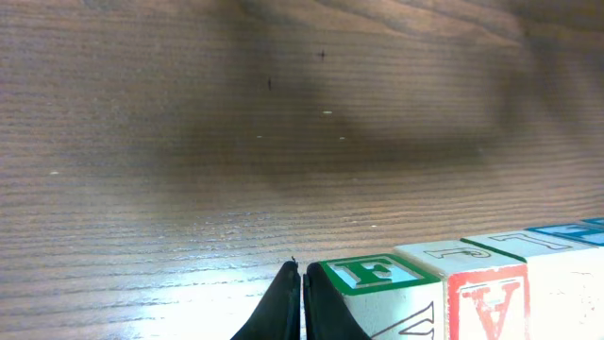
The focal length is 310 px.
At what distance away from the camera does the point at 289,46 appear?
0.18 metres

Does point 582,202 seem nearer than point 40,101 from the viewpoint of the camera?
No

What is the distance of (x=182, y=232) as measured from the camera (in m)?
0.16

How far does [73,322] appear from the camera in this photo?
0.477 feet

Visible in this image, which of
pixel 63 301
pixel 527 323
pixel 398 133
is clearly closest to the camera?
pixel 527 323

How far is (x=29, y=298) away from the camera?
141mm

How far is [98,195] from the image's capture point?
15.0 cm

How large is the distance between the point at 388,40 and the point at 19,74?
20.0 centimetres

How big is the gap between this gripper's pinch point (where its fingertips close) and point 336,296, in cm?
2.7

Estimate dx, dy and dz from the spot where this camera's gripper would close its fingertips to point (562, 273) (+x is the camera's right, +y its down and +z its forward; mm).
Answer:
(83, -1, 1)

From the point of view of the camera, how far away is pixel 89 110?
0.493ft

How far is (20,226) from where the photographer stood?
0.14 meters

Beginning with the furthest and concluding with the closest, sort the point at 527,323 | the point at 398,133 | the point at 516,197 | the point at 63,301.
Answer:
1. the point at 516,197
2. the point at 398,133
3. the point at 63,301
4. the point at 527,323

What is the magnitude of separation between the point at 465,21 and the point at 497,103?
6.3 centimetres

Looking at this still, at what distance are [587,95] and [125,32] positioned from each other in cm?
33.4

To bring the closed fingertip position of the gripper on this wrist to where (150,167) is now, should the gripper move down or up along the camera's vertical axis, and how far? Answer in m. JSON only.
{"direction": "up", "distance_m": 0.035}

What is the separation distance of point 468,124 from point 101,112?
0.736 ft

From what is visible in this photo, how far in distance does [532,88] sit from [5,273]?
0.34 metres

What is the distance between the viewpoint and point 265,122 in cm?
17.4

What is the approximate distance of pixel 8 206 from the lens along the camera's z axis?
0.14m

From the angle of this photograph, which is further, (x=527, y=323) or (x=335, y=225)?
(x=335, y=225)

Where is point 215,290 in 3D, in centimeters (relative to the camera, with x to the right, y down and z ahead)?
(-4.7, 6.4, 16.3)

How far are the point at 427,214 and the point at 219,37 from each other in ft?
0.55

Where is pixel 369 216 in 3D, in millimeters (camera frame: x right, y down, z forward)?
(40, 28, 189)

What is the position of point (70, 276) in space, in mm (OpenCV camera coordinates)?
(-112, 51, 146)

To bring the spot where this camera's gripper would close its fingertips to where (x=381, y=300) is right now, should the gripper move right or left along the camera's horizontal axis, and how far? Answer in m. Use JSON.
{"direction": "right", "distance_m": 0.021}

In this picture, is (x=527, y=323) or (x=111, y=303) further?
(x=111, y=303)
